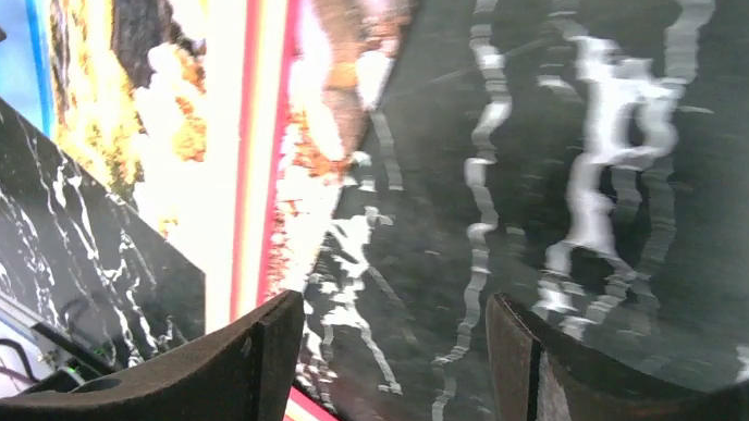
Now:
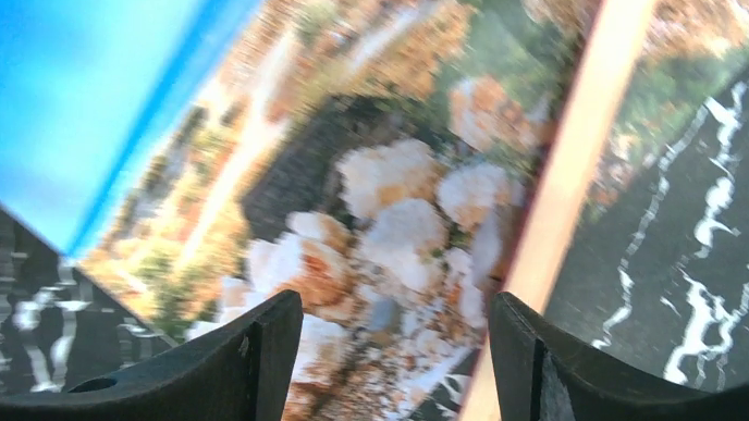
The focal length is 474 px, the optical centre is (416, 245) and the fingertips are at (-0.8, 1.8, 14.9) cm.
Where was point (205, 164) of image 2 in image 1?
[75, 13]
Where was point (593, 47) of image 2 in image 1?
out of view
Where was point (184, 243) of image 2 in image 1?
[99, 104]
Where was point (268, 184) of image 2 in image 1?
[121, 21]
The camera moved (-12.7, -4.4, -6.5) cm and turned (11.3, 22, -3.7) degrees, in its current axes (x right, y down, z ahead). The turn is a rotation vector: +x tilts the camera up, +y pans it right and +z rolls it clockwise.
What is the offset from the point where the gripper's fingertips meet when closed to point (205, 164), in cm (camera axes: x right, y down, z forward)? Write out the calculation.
In image 1: (75, 13)
Lens distortion: small
Corrected for the turn = (75, 13) rotated by (-11.3, -22, 3.7) degrees = (-241, 8)
Shift in x = -241 - 205 = -446 px
Pixels from centre = -241 - 416 = -657 px
Depth = (focal length · move right - pixels from centre · move ahead) / shift = (474 · (-12.7) - (-657) · (-6.5)) / (-446) = (-6019.8 - 4270.5) / (-446) = -10290.3 / (-446) = 23.1 cm
Right of the camera = (x - centre x) · depth / focal length = (205 - 416) · 23.1 / 474 = -10.3 cm
Down from the camera = (y - centre y) · depth / focal length = (164 - 245) · 23.1 / 474 = -3.9 cm
From the fingertips = (right, down, depth) - fingertips = (-10.3, -3.9, 23.1) - (-0.8, 1.8, 14.9) = (-9.5, -5.7, 8.2) cm
Between the fingers? no
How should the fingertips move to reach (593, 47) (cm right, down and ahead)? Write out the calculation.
In image 1: out of view, so can't triangulate
Depth ≈ 18.5 cm
Right of the camera = (x - centre x) · depth / focal length = (593 - 416) · 18.5 / 474 = 6.9 cm
Down from the camera = (y - centre y) · depth / focal length = (47 - 245) · 18.5 / 474 = -7.7 cm
From the fingertips = (right, down, depth) - fingertips = (6.9, -7.7, 18.5) - (-0.8, 1.8, 14.9) = (7.7, -9.5, 3.6) cm
Between the fingers? no
